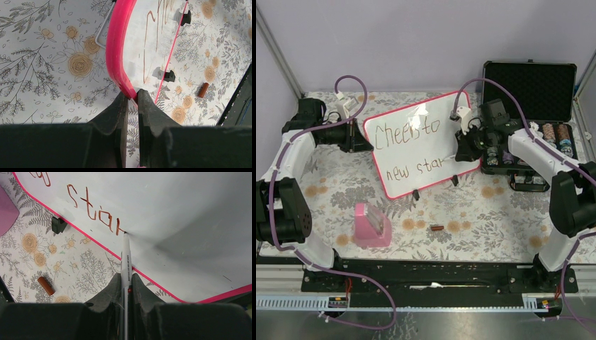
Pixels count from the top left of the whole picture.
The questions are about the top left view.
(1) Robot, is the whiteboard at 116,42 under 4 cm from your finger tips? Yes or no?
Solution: No.
